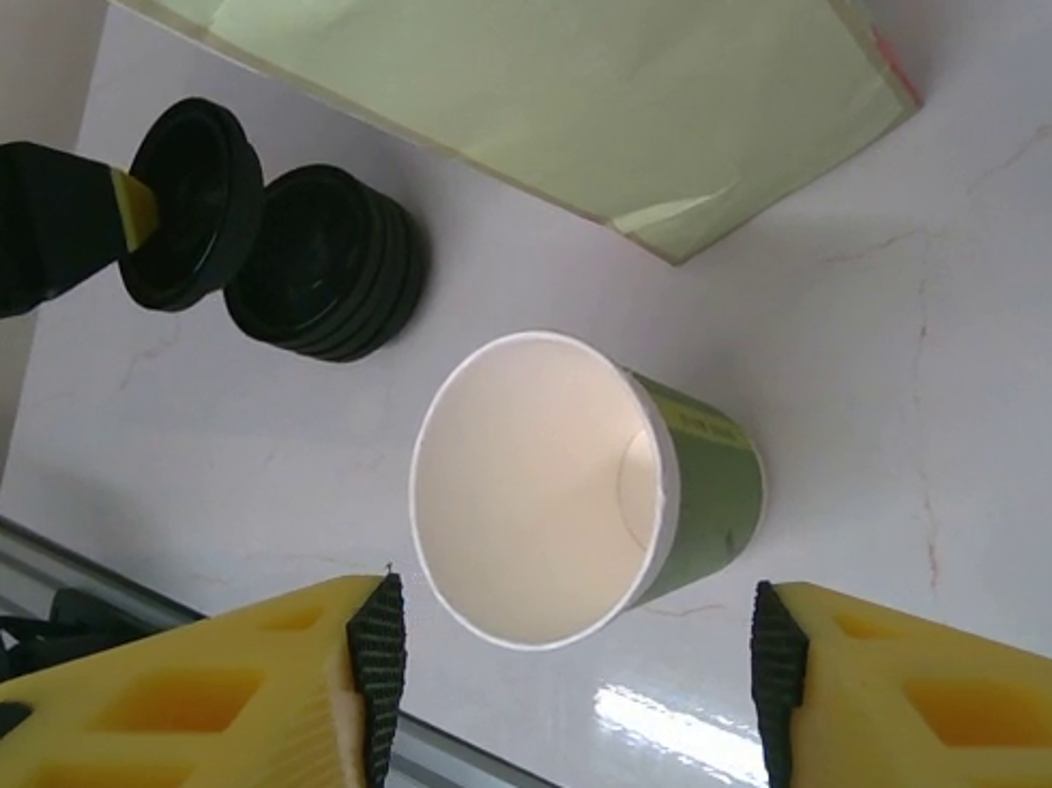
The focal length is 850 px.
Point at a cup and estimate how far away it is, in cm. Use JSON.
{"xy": [550, 488], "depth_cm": 30.4}
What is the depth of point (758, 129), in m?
0.267
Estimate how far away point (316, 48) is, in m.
0.186
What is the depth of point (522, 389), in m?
0.272
